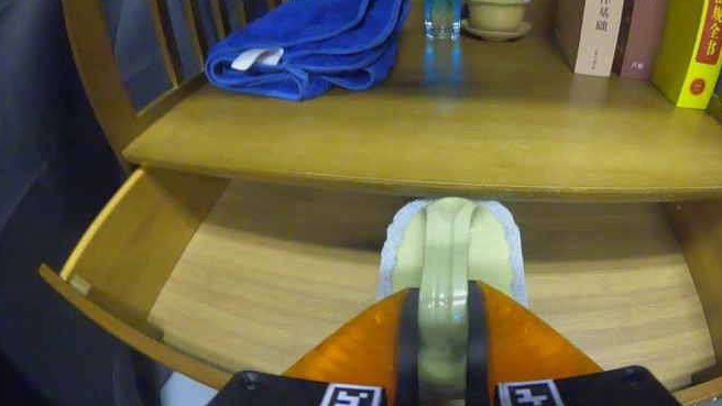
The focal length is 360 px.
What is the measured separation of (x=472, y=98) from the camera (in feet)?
0.889

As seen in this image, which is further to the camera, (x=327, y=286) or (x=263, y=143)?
(x=327, y=286)

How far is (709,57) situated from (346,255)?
1.276 ft

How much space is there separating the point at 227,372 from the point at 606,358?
0.297 meters

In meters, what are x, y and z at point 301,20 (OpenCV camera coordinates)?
(-0.065, -0.190, 0.294)

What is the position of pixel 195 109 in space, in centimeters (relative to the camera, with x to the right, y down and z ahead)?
(-16.8, -9.6, 32.0)

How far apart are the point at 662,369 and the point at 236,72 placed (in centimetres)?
48.2

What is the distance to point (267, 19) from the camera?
31.5 centimetres

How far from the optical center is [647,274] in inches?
9.41

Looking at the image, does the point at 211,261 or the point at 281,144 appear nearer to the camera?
the point at 281,144

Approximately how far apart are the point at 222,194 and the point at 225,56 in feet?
0.584

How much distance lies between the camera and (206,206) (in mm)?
378

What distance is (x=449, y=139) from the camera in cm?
23.1

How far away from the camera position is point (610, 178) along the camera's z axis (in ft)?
0.581

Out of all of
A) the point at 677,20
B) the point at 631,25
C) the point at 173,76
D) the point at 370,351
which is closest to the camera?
the point at 370,351

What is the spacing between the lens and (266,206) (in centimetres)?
38.0

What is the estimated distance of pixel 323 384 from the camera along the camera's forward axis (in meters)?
0.076

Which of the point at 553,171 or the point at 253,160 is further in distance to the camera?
the point at 253,160

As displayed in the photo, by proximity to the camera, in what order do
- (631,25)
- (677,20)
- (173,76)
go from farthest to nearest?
(173,76), (631,25), (677,20)

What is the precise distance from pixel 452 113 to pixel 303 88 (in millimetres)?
128

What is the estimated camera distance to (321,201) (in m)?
0.373

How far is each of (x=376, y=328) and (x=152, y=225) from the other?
0.928 ft

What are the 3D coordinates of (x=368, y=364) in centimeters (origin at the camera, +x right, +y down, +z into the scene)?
(-0.1, 5.2, 9.2)
